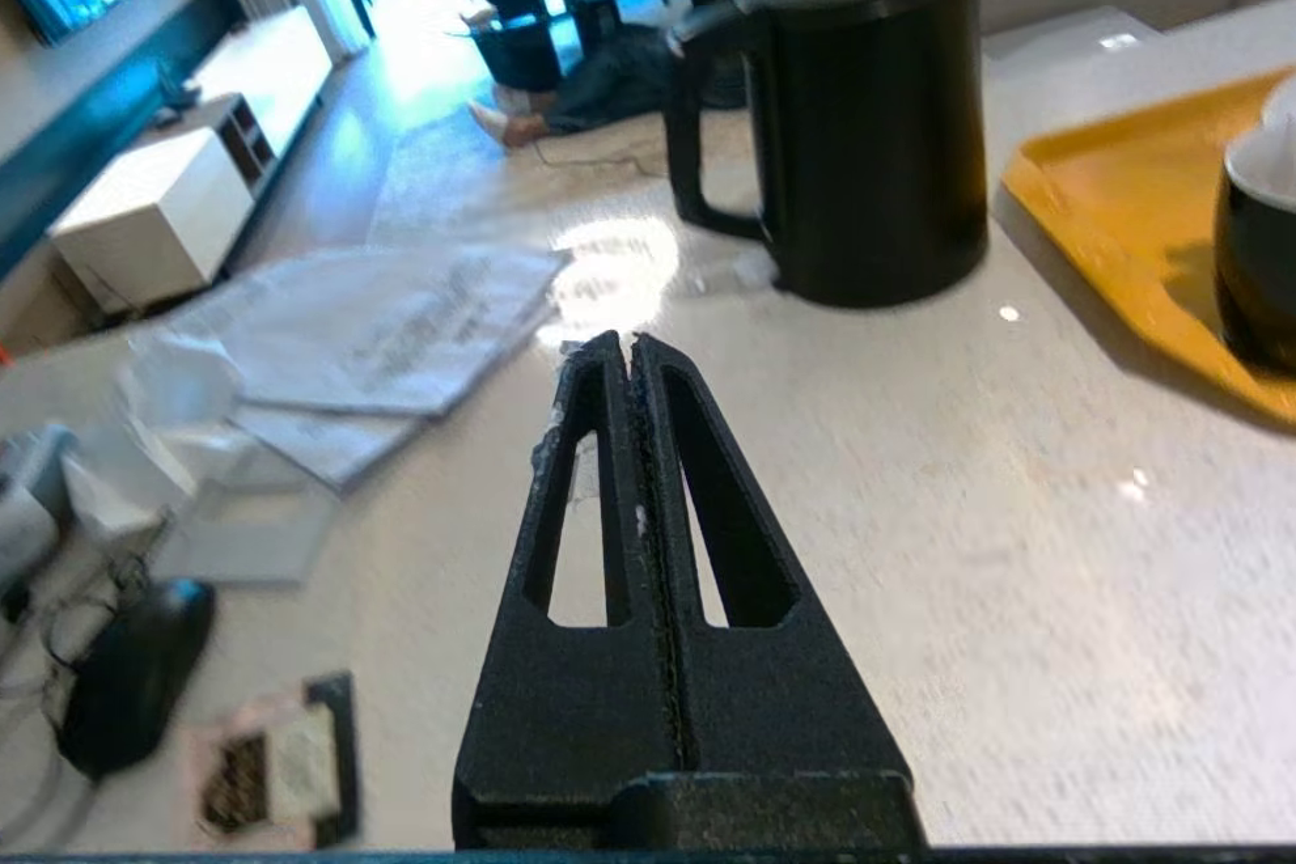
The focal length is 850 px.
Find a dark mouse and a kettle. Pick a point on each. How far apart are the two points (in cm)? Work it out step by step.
Dark mouse: at (136, 669), depth ≈ 45.7 cm
Kettle: at (862, 119), depth ≈ 44.4 cm
Difference in the image plane ≈ 48.7 cm
Depth difference = 45.7 - 44.4 = 1.3 cm
Total distance = √(difference in the image plane² + depth difference²) = √(48.7² + 1.3²) = 48.7 cm
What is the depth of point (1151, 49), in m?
0.631
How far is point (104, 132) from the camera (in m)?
3.106
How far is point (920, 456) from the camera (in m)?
0.441
